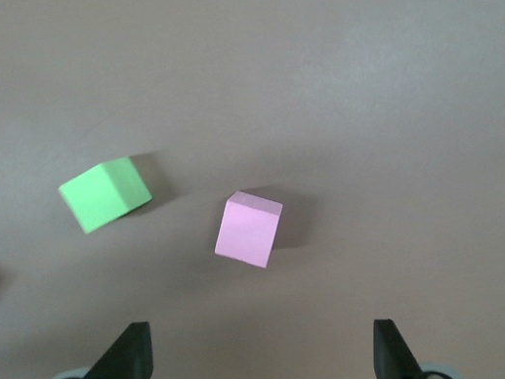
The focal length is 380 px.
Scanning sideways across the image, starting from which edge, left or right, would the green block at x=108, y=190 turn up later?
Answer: right
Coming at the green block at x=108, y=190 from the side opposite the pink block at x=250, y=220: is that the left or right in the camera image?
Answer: left
